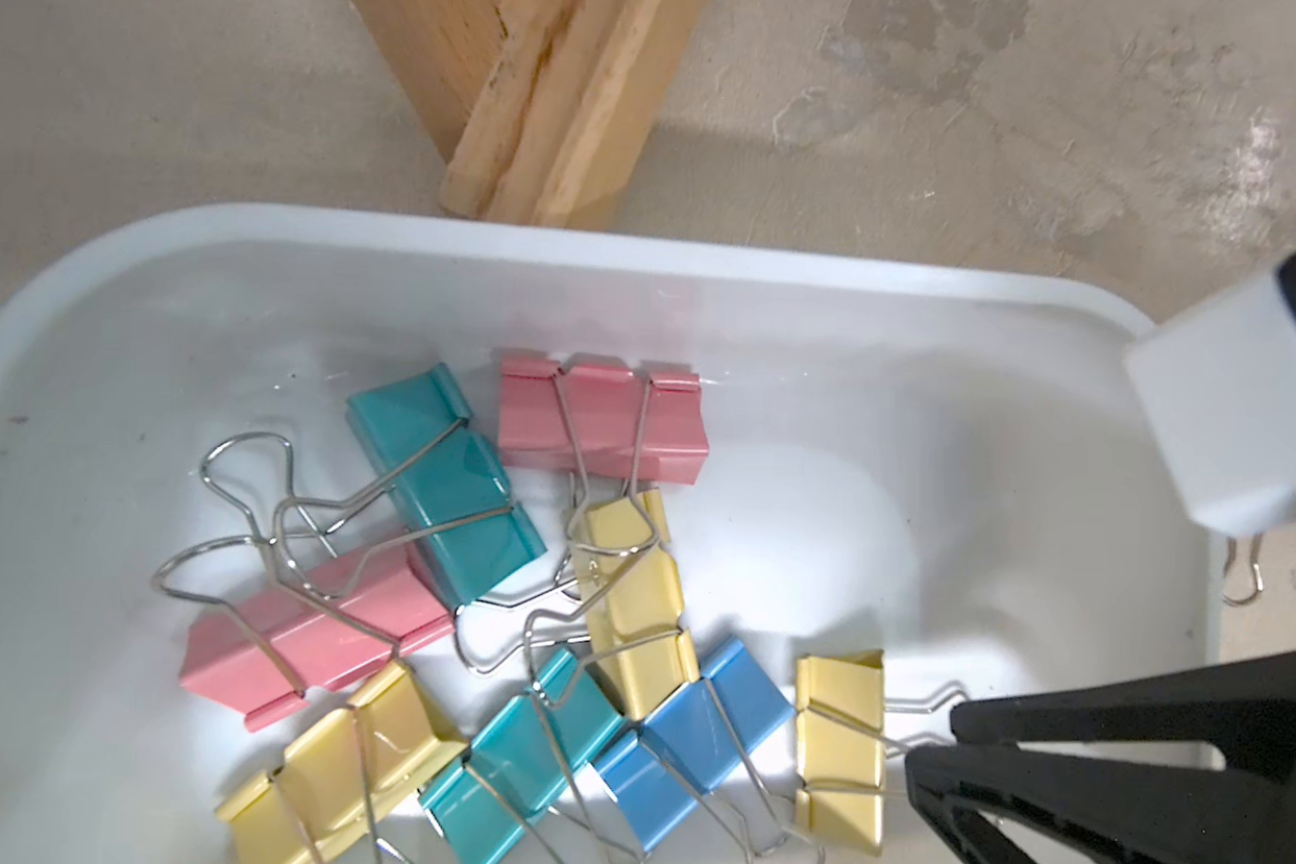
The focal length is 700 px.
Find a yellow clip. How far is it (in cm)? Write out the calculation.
Position in the image: (412, 736)
Edges: (291, 743), (365, 833)
Apparent span = sqrt((365 - 291)^2 + (833 - 743)^2) = 117 px
Actual span: about 2.7 cm
Distance from the camera = focal length * actual span / apparent span = 700 * 2.7 / 117 = 16.2 cm
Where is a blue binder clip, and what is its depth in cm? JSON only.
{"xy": [677, 758], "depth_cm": 18.1}
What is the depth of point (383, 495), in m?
0.17
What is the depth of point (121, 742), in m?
0.14
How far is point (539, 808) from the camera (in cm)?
16.7
